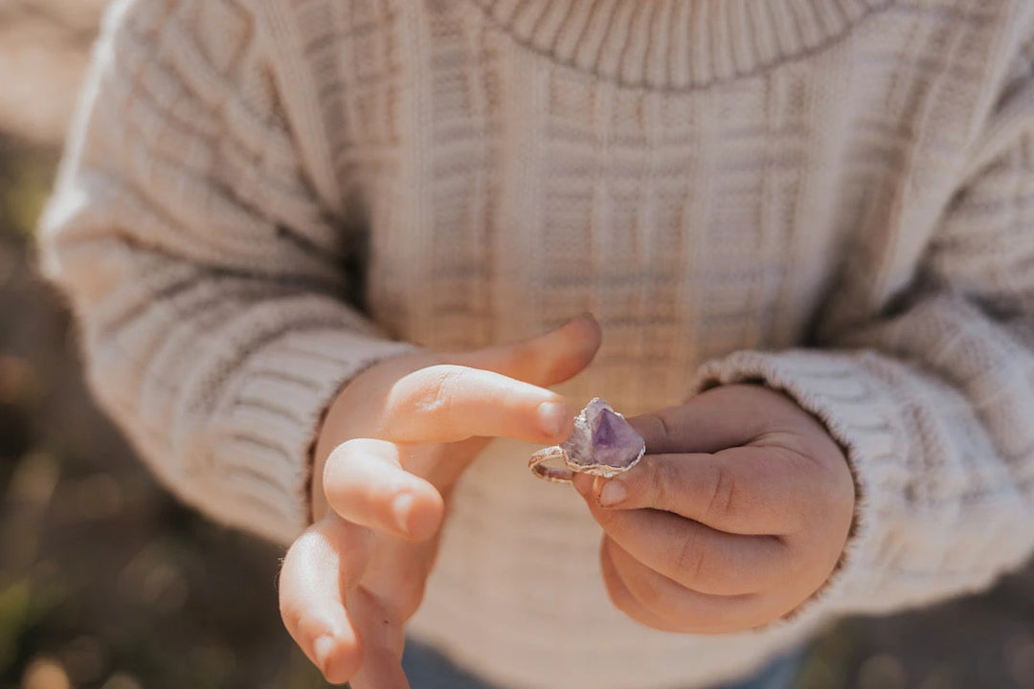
### width of the amethyst cluster ring near (592, 446)?
a) 1.7 centimetres
b) 2.8 centimetres
a

### Guess the length of the amethyst cluster ring near (592, 446).
a) 1.4 centimetres
b) 0.7 centimetres
c) 2.7 centimetres
c

### The amethyst cluster ring near (592, 446) is how far from the camera?
a) 65.1 centimetres
b) 30.8 centimetres
c) 14.6 centimetres
b

